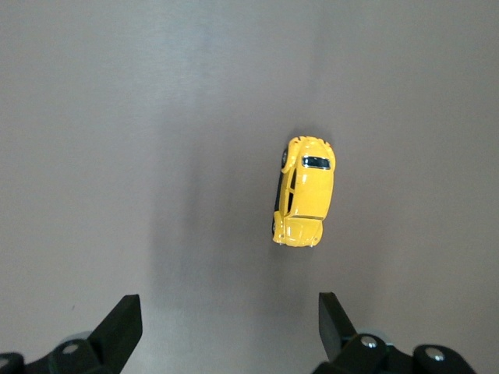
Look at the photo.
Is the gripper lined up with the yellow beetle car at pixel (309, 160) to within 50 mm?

No

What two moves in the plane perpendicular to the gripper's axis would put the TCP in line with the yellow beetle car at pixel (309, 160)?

64 mm right, then 72 mm up

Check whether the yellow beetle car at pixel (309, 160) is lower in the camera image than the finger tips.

No

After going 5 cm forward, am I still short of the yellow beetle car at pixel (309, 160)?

Yes

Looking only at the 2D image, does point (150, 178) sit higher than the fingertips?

Yes

